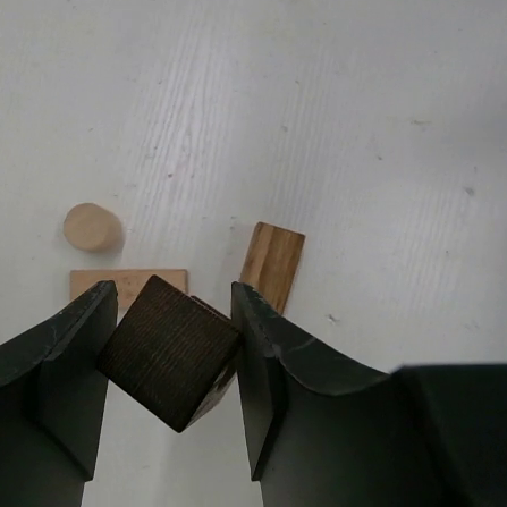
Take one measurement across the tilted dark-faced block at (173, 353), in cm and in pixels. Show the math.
Physical size: about 3.1 cm
Endpoints: (140, 403), (208, 304)
Apparent size = sqrt((208 - 140)^2 + (403 - 304)^2) = 120 px
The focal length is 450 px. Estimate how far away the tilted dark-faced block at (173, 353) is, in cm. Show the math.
Distance from the camera = focal length * physical size / apparent size = 450 * 3.1 / 120 = 11.6 cm
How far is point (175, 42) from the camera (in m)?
0.301
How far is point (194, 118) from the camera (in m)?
0.298
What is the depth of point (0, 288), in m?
0.302
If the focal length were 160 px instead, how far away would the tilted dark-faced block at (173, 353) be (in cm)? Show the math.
Distance from the camera = focal length * physical size / apparent size = 160 * 3.1 / 120 = 4.1 cm
